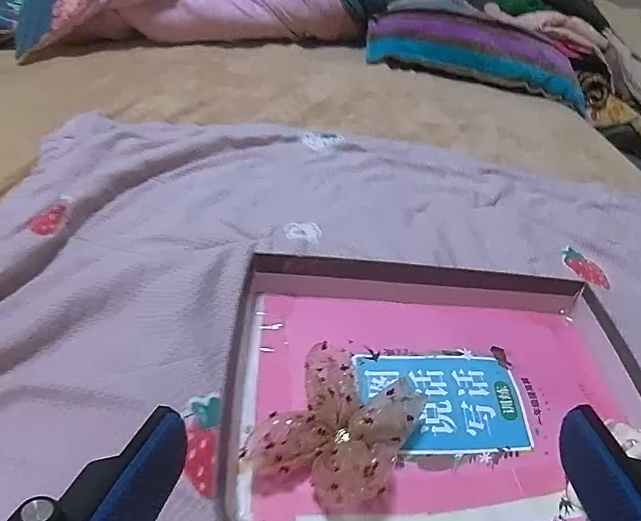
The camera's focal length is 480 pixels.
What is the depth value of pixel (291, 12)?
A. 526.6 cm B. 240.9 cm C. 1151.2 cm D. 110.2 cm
D. 110.2 cm
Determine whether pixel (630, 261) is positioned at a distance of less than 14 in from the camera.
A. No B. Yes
A. No
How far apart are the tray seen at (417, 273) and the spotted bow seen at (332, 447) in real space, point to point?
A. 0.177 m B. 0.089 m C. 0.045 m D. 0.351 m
A. 0.177 m
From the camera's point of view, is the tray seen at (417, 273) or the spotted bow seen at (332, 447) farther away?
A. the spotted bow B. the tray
B. the tray
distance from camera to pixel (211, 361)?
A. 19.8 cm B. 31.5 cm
B. 31.5 cm
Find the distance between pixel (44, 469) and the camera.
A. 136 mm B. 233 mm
B. 233 mm
